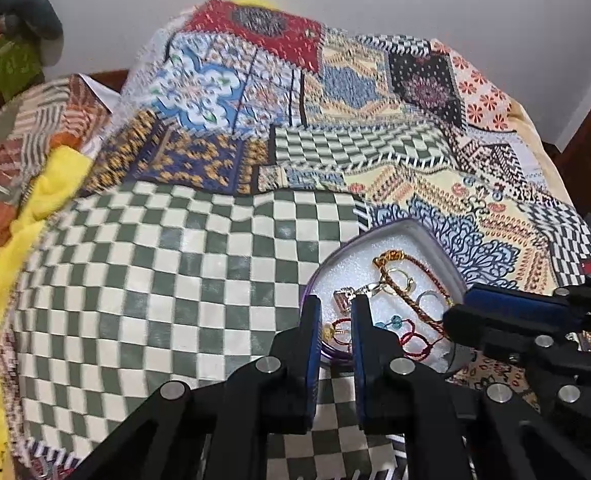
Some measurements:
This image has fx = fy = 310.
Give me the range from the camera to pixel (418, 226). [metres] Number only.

0.189

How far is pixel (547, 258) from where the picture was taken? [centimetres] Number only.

20.4

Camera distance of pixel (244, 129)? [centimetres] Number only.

33.7

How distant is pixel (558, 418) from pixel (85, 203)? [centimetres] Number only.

27.7

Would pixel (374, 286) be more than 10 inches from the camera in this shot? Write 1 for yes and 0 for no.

0

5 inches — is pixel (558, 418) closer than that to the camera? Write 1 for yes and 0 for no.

1

